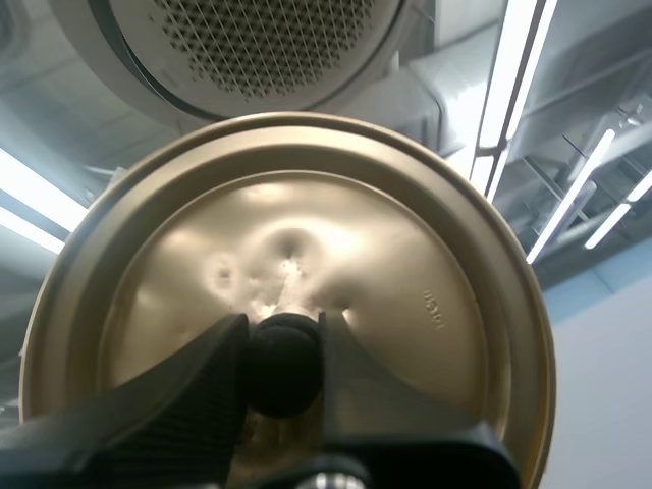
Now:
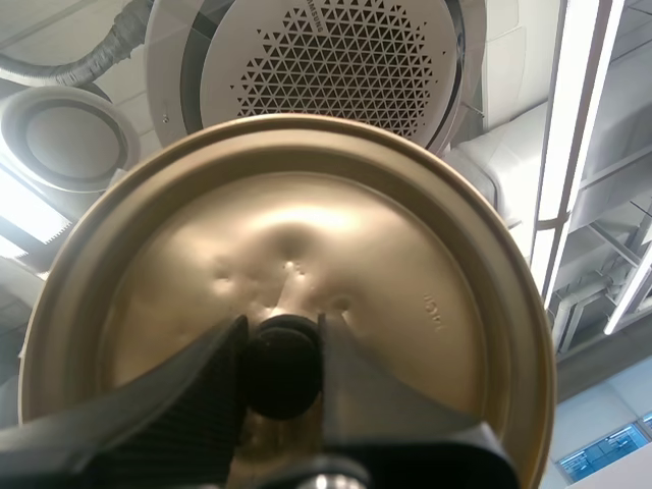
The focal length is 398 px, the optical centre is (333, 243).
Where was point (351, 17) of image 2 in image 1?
out of view
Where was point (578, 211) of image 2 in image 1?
[516, 142]
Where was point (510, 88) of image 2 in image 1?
[464, 0]
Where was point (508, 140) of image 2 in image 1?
[458, 61]
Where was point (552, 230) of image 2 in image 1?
[491, 158]
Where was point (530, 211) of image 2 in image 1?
[472, 137]
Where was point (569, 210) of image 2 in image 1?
[509, 138]
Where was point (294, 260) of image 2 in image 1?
moved
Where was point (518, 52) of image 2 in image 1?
out of view
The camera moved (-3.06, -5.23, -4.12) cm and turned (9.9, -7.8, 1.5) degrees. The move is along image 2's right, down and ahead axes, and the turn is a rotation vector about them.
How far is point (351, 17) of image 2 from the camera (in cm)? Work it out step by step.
Same point in image 1: out of view, so can't triangulate
Depth ≈ 92.9 cm
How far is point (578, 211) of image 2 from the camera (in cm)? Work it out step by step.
Same point in image 1: (516, 142)
Lens distortion: small
Without the rotation = (516, 142) rotated by (-9.9, 7.8, -1.5) degrees = (578, 202)
Parallax in y = 202 - 211 = -9 px, too small to triangulate
Depth ≈ 221.2 cm
